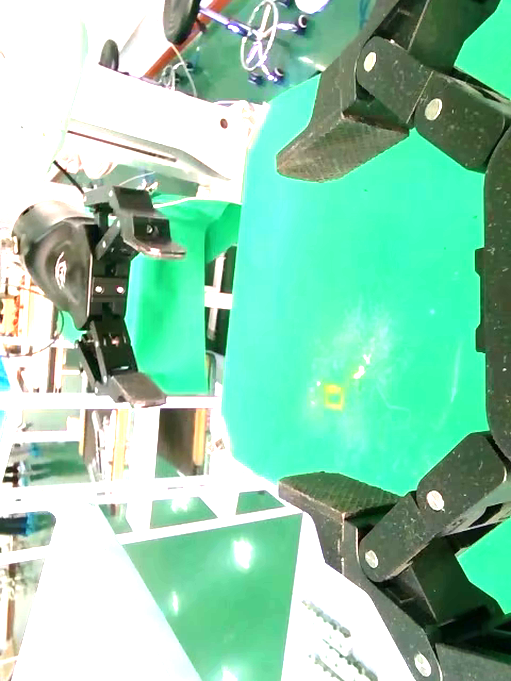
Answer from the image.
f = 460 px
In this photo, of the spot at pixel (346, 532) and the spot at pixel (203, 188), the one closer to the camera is the spot at pixel (346, 532).
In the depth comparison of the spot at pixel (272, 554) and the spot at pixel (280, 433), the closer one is the spot at pixel (280, 433).
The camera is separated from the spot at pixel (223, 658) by 2.3 m.
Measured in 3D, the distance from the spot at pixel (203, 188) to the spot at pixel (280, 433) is 1.7 m.
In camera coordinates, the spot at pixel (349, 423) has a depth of 0.6 m.
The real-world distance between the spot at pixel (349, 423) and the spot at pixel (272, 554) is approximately 1.7 m.
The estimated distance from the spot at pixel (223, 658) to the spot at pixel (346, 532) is 2.7 m.
